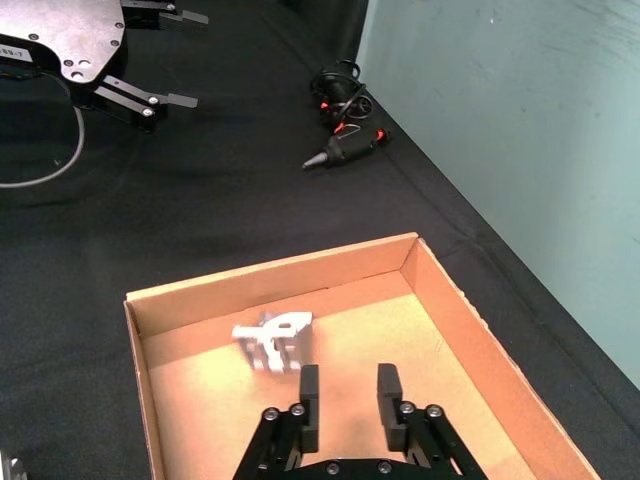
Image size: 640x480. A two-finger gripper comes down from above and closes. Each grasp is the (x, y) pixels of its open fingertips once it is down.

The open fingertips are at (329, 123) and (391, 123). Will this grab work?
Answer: No

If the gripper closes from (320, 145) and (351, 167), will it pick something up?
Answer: Yes

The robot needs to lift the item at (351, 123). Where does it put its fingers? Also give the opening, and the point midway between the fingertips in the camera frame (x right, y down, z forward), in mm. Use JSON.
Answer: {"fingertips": [[313, 105], [382, 142]], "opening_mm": 88, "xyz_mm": [29, -124, 416]}

